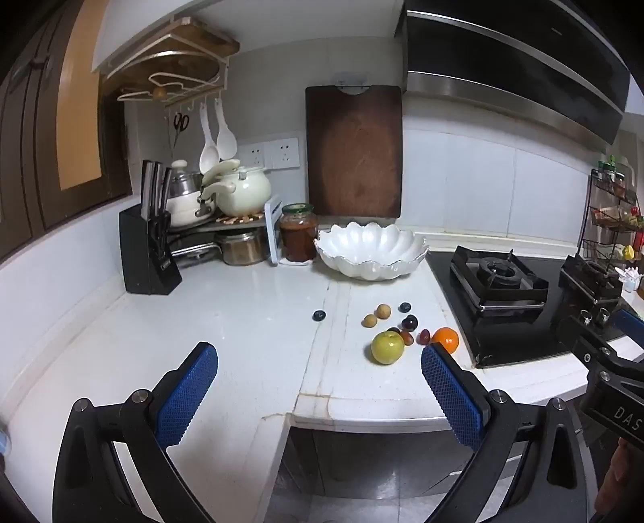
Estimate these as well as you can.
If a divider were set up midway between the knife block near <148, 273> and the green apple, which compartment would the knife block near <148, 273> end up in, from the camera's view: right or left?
left
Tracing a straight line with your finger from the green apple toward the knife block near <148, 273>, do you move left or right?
left
